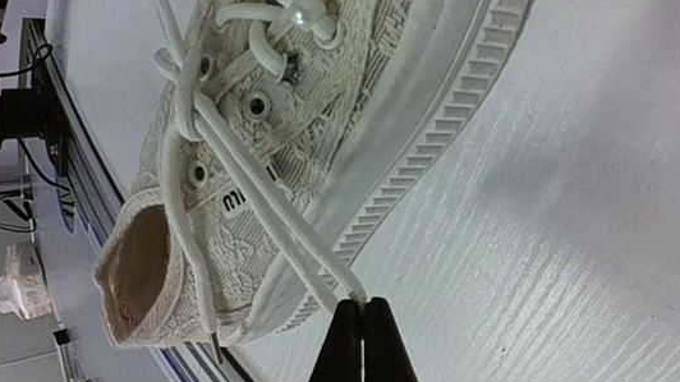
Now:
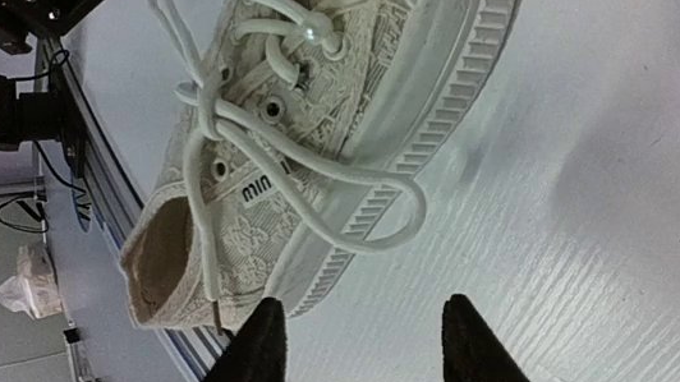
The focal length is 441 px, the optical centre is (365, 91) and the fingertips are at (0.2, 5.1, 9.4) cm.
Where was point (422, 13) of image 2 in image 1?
out of view
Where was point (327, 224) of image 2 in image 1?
[320, 235]
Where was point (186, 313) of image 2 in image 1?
[166, 330]
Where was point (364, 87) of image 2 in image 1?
[363, 80]
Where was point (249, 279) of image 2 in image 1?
[234, 295]
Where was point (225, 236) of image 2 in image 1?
[206, 249]
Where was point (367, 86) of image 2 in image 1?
[366, 79]
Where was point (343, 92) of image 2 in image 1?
[338, 86]
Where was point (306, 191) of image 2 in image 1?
[295, 199]
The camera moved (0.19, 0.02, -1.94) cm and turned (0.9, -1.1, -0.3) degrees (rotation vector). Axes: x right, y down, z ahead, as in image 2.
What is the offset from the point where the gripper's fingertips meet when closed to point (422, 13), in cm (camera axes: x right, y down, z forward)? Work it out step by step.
In image 1: out of view, so can't triangulate
Estimated depth ≈ 11.9 cm
Right of the camera = (x - centre x) * depth / focal length = (422 - 365) * 11.9 / 441 = 1.5 cm
Down from the camera = (y - centre y) * depth / focal length = (13 - 91) * 11.9 / 441 = -2.1 cm
Offset = (right, down, depth) - fingertips = (1.5, -2.1, 11.9) - (0.2, 5.1, 9.4) = (1.3, -7.2, 2.5) cm
Between the fingers? no
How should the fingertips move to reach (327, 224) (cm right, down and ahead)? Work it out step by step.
In image 1: (320, 235)
Lens distortion: too large to triangulate
Estimated depth ≈ 14.7 cm
Right of the camera ≈ -1.3 cm
Down from the camera ≈ 4.6 cm
Offset = (right, down, depth) - fingertips = (-1.3, 4.6, 14.7) - (0.2, 5.1, 9.4) = (-1.5, -0.5, 5.3) cm
Between the fingers? no
